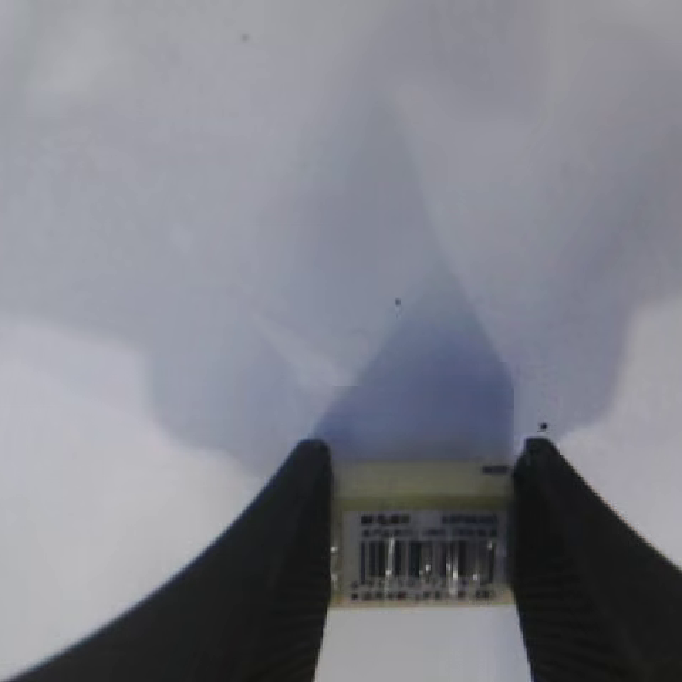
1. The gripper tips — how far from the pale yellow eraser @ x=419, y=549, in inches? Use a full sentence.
The gap between the jaw tips and the pale yellow eraser @ x=419, y=549 is about 0.6 inches.
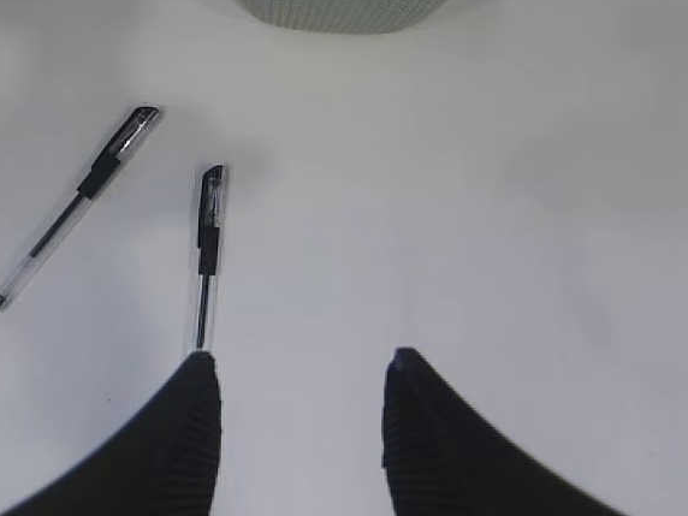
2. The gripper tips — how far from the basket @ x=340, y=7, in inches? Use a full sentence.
The gap between the jaw tips and the basket @ x=340, y=7 is about 10.4 inches.
